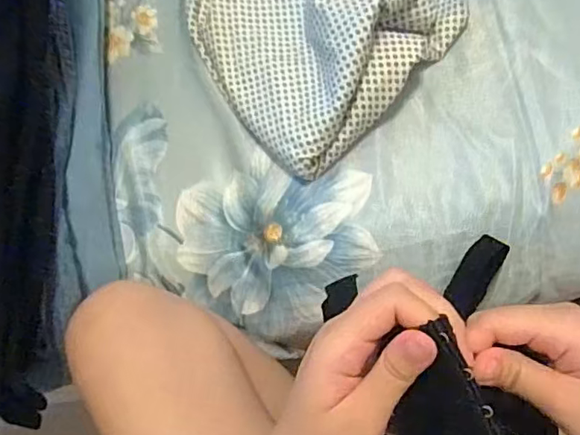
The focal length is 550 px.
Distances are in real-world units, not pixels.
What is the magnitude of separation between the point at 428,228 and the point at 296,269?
0.126 meters

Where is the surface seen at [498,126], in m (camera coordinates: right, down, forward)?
(0.189, -0.080, 0.494)

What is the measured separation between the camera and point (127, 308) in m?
0.443

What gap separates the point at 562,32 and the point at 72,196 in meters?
0.465

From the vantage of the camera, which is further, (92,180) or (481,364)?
(92,180)

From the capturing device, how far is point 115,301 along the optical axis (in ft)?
1.479

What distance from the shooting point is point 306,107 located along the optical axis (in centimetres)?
50.9

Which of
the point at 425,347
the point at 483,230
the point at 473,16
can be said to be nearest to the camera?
the point at 425,347

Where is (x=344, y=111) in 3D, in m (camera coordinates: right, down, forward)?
(0.050, -0.089, 0.494)

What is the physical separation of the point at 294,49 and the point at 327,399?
14.87 inches

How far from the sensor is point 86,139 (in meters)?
0.553

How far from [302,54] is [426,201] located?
174mm

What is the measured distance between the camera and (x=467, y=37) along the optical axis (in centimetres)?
53.4

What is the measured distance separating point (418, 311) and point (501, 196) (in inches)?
10.97

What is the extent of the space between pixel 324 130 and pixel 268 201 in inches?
3.31

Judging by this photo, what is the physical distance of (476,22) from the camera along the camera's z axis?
537 mm

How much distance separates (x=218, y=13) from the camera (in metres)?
0.569

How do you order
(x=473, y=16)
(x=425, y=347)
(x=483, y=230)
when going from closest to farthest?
1. (x=425, y=347)
2. (x=483, y=230)
3. (x=473, y=16)

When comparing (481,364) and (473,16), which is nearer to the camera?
(481,364)

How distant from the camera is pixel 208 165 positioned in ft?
1.827

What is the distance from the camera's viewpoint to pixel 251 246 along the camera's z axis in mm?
525

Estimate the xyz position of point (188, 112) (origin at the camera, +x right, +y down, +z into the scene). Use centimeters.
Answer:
(-9.5, -9.8, 57.7)
